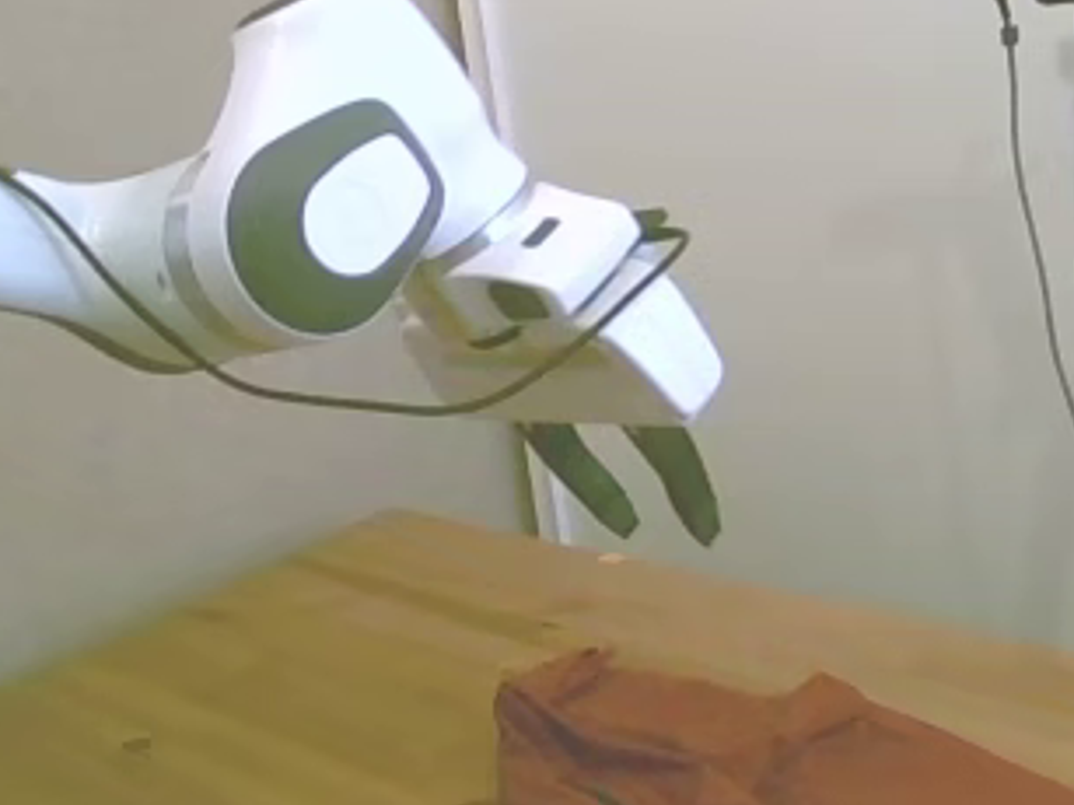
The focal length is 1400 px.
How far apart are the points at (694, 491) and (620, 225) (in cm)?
15.9
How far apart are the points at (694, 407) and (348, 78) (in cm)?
21.2
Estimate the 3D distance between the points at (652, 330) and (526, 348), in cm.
9.2
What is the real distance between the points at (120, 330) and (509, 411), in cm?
20.6
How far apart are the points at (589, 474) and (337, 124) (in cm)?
26.9
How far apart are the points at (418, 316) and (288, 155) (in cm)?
19.7
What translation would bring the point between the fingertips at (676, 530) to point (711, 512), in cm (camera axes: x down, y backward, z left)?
-1.4, 3.5, -1.6
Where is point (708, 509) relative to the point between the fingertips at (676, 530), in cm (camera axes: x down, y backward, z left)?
-1.6, 3.8, -1.4
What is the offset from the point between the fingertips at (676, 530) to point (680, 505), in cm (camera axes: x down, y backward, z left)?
-1.8, 4.5, 0.1
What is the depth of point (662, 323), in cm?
63.3
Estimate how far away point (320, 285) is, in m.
0.565
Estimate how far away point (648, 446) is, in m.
0.700
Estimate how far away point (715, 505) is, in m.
0.732
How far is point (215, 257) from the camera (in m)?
0.563
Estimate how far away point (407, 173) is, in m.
0.590
